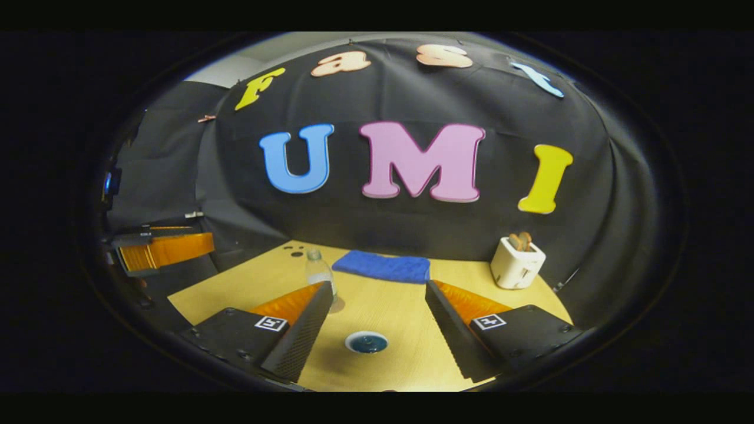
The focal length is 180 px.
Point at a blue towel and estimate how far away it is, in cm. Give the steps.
Pixel: (407, 268)
Edges: (336, 261), (429, 271)
Size in pixels = √((429 - 336)² + (271 - 261)²) = 94 px
Real size ≈ 35.7 cm
Depth = focal length × real size / size in pixels = 180 × 35.7 / 94 = 68.4 cm
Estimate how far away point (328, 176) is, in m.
0.555
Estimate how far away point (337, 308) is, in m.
0.447
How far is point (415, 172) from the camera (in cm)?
48.5
